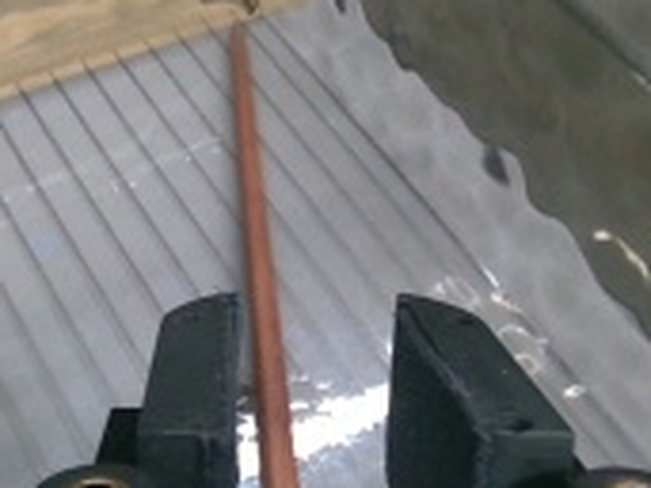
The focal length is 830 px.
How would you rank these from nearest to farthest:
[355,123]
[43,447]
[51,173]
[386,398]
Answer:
1. [43,447]
2. [386,398]
3. [51,173]
4. [355,123]

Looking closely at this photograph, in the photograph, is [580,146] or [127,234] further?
[127,234]

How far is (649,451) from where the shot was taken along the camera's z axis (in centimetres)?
19.4

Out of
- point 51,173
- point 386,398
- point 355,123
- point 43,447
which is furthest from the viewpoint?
point 355,123

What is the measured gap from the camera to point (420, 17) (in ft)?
0.67

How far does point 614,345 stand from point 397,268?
2.18 inches

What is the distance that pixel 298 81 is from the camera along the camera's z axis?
24.9 centimetres

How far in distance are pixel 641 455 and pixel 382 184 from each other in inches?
3.71

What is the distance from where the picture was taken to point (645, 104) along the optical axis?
16.2 centimetres

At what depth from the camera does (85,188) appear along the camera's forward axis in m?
0.22

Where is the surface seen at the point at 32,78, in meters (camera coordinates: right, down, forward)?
(-0.085, -0.048, 0.235)

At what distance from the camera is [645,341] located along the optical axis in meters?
0.18

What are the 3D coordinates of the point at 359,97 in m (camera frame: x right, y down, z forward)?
(0.009, -0.041, 0.239)

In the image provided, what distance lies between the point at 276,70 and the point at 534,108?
92 millimetres

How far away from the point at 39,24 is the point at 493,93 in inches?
5.11

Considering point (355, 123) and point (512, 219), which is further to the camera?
point (355, 123)

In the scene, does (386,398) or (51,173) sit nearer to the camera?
(386,398)

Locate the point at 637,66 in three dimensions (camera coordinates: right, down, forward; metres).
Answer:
(0.057, -0.033, 0.163)

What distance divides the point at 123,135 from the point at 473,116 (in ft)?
0.31

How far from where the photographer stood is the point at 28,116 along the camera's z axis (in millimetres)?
227

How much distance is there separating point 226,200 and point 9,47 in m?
0.08

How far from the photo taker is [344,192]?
22.8 cm

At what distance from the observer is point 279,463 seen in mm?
178
